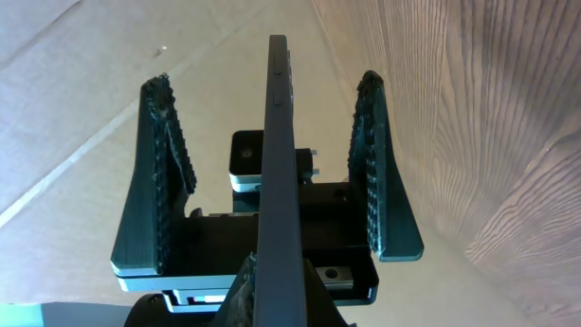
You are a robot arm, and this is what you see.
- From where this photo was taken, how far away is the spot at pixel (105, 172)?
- 503 millimeters
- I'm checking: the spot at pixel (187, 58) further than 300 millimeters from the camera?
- Yep
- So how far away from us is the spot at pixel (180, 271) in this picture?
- 131 millimeters
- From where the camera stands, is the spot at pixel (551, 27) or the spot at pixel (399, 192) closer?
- The spot at pixel (399, 192)
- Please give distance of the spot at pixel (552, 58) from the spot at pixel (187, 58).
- 412 millimeters
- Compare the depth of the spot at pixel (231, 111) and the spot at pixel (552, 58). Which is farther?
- The spot at pixel (231, 111)
